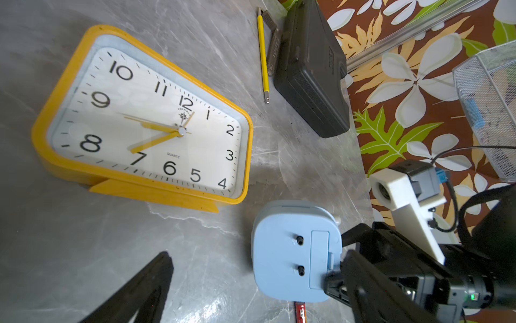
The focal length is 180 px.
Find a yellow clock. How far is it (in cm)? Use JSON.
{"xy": [137, 132], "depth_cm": 13.3}
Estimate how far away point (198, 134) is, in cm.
16.9
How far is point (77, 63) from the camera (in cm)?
10.8
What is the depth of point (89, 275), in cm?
12.3
